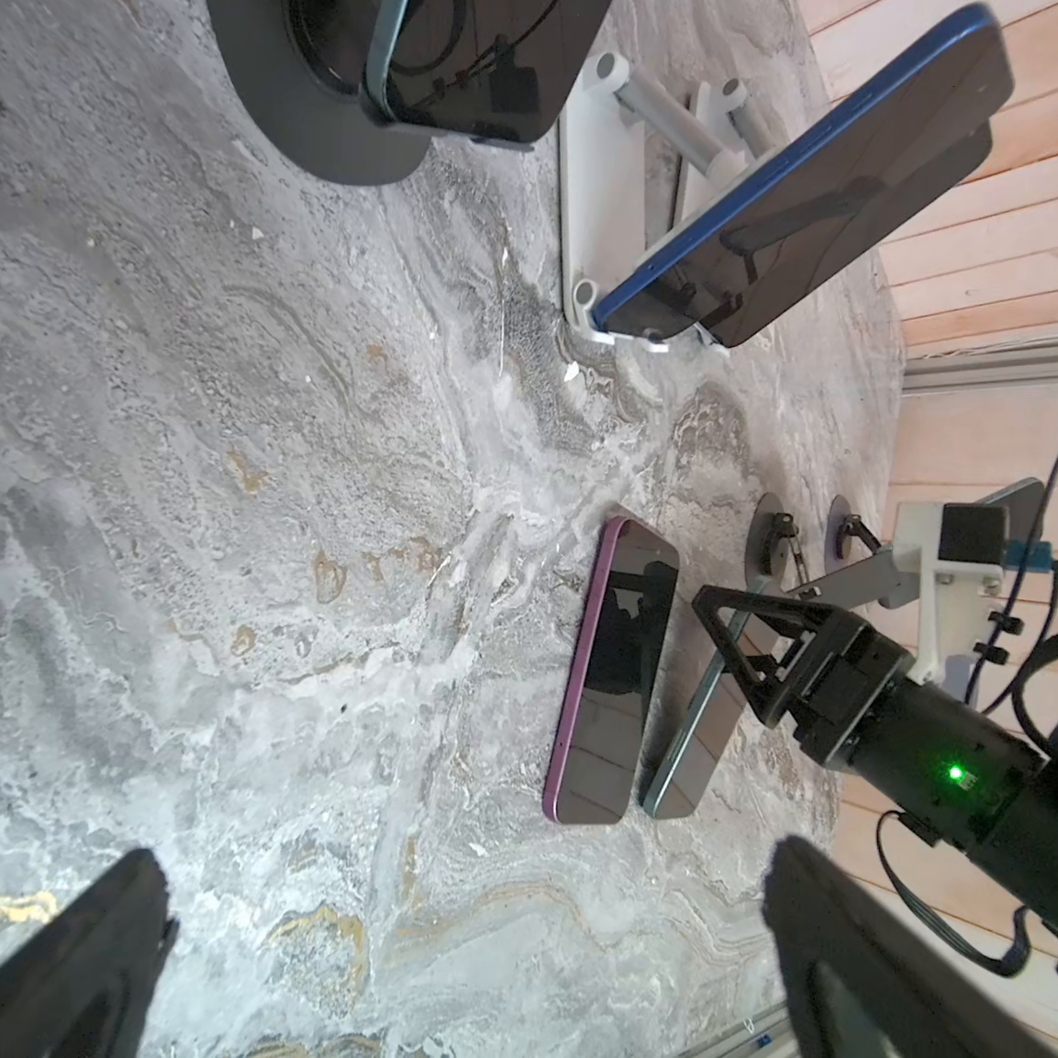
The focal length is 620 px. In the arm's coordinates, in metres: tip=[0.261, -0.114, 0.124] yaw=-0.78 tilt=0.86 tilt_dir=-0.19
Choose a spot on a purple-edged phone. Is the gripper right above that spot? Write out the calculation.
Purple-edged phone: at (588, 785)
Where the gripper would land: (175, 707)
Offset right in the image: about 0.197 m
Offset up in the image: about -0.078 m
Image right, in the arm's axes = (cos(yaw), sin(yaw)) = (cos(-0.78), sin(-0.78)) = (0.711, -0.703)
Image up, in the arm's axes = (-sin(yaw), cos(yaw)) = (0.703, 0.711)
Move = offset right * image right + offset up * image up = 0.197 * (0.711, -0.703) + (-0.078) * (0.703, 0.711) = (0.085, -0.194) m
Target = tip + move = (0.261, -0.114) + (0.085, -0.194) = (0.346, -0.308) m
Length of the move = sqrt(0.085^2 + (-0.194)^2) = 0.212 m
Lined up (within 0.02 m)? 0.212 >= 0.02, so no
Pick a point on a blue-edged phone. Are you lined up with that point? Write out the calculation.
Blue-edged phone: at (900, 142)
Where the gripper would land: (175, 707)
Offset right in the image: about 0.201 m
Offset up in the image: about 0.174 m
Image right, in the arm's axes = (cos(yaw), sin(yaw)) = (cos(-0.78), sin(-0.78)) = (0.711, -0.703)
Image up, in the arm's axes = (-sin(yaw), cos(yaw)) = (0.703, 0.711)
Move = offset right * image right + offset up * image up = 0.201 * (0.711, -0.703) + 0.174 * (0.703, 0.711) = (0.265, -0.018) m
Target = tip + move = (0.261, -0.114) + (0.265, -0.018) = (0.526, -0.132) m
Length of the move = sqrt(0.265^2 + (-0.018)^2) = 0.266 m
Lined up (within 0.02 m)? 0.266 >= 0.02, so no
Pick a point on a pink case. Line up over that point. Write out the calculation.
Pink case: at (613, 528)
Where the gripper would land: (175, 707)
Offset right in the image: about 0.211 m
Offset up in the image: about 0.043 m
Image right, in the arm's axes = (cos(yaw), sin(yaw)) = (cos(-0.78), sin(-0.78)) = (0.711, -0.703)
Image up, in the arm's axes = (-sin(yaw), cos(yaw)) = (0.703, 0.711)
Move = offset right * image right + offset up * image up = 0.211 * (0.711, -0.703) + 0.043 * (0.703, 0.711) = (0.180, -0.118) m
Target = tip + move = (0.261, -0.114) + (0.180, -0.118) = (0.441, -0.232) m
Length of the move = sqrt(0.180^2 + (-0.118)^2) = 0.215 m
Lined up to begin with (within 0.02 m)? 0.215 >= 0.02, so no
